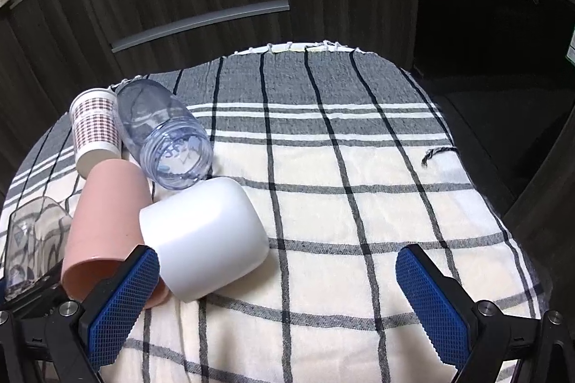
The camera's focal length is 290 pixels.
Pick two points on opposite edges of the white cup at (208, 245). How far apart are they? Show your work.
Actual size ≈ 6.3 cm
Edges: (182, 190), (227, 284)
Size in the image = sqrt((227 - 182)^2 + (284 - 190)^2) = 104 px
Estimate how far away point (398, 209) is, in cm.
20.7
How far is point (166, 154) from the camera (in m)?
0.215
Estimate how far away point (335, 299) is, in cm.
17.1
